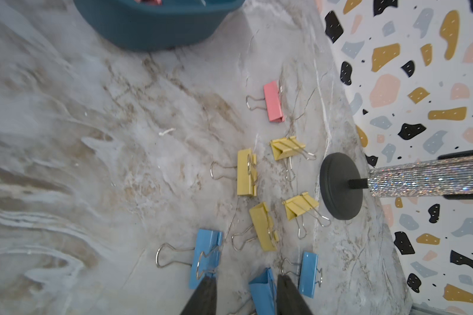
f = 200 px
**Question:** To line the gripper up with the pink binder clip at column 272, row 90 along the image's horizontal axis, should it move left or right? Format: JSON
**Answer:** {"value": "right"}

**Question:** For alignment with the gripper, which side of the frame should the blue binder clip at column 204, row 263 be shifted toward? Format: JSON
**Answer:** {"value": "right"}

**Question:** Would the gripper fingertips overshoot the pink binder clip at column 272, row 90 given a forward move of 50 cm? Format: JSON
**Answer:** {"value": true}

